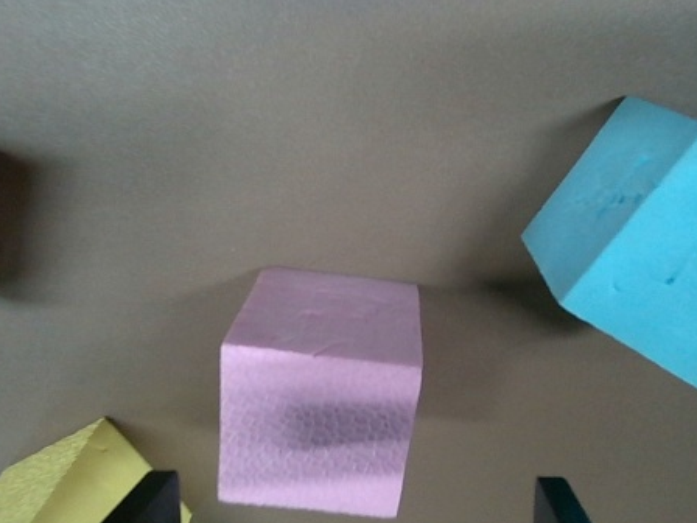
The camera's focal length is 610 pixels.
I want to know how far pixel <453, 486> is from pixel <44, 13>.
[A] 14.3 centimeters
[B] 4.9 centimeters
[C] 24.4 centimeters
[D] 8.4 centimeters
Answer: C
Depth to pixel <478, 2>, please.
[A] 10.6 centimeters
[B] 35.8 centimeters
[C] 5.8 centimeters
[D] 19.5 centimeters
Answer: D
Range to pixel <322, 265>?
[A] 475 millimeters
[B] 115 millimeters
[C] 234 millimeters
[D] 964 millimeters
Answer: C
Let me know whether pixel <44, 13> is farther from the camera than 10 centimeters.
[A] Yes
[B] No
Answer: A
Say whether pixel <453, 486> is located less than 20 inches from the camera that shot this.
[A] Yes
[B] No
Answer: A
